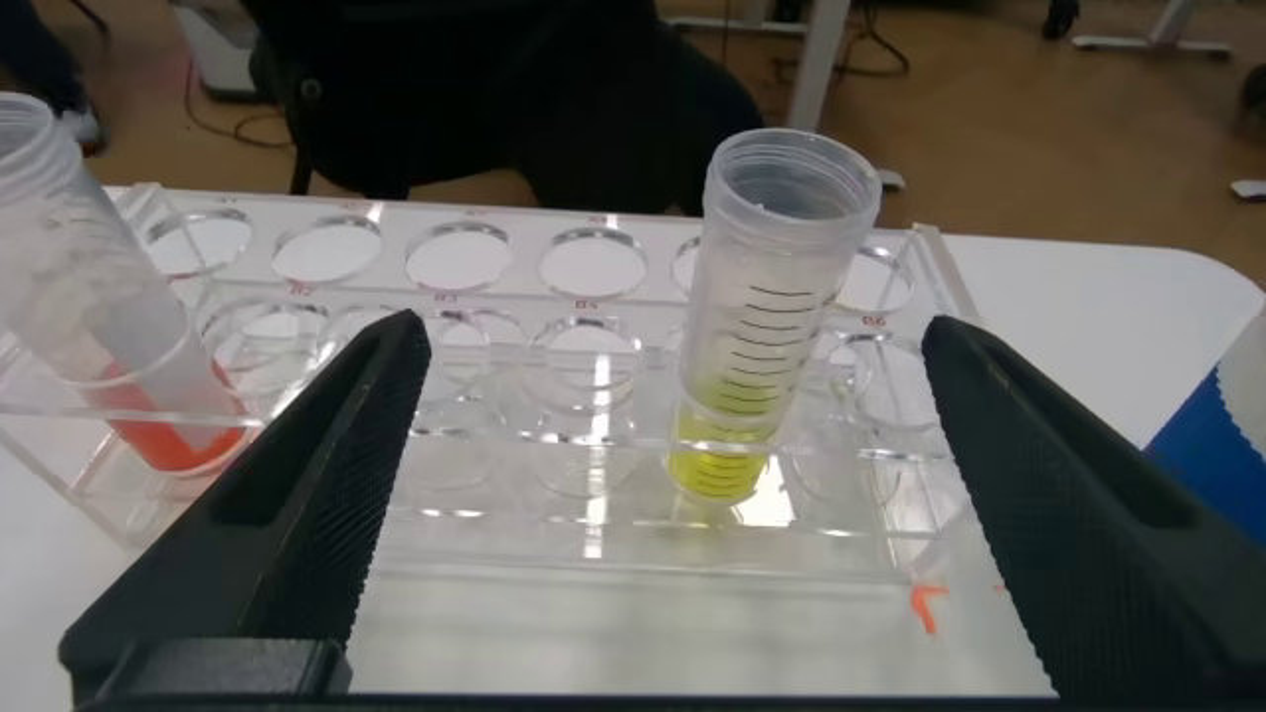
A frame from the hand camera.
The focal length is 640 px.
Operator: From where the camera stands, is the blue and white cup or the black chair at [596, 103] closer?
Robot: The blue and white cup
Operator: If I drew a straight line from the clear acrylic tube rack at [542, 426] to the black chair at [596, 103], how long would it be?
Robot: 63.6 centimetres
